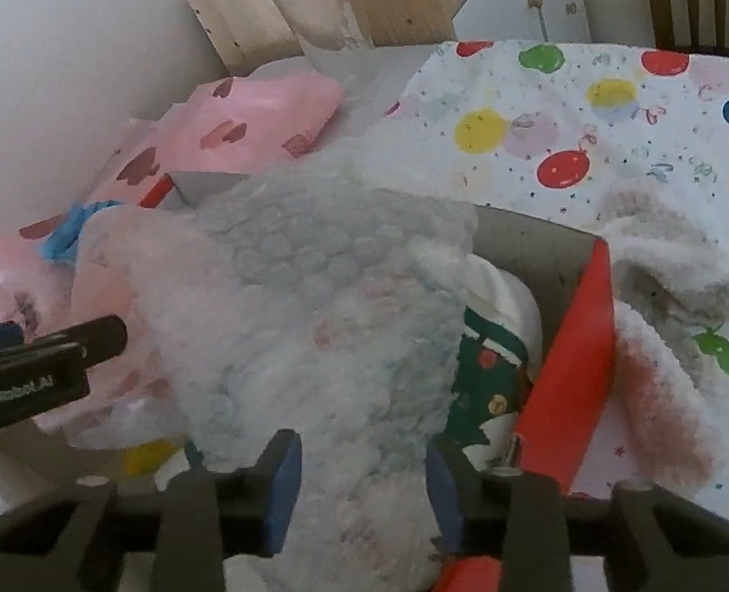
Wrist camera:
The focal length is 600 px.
Q1. Need depth of the spot at pixel (293, 152) from the camera. In cm, please.
A1. ~48.0 centimeters

Q2. Distance from camera: which is greater, the spot at pixel (166, 83) or the spot at pixel (506, 393)?
A2. The spot at pixel (166, 83)

Q3. When you look at this photo, can you tell me which of the two, the spot at pixel (443, 268) or the spot at pixel (481, 540), is positioned farther away from the camera that took it?
A3. The spot at pixel (443, 268)

Q4. what is distance of the spot at pixel (648, 564) to the camera
In cm, please.
A4. ~6.7 centimeters

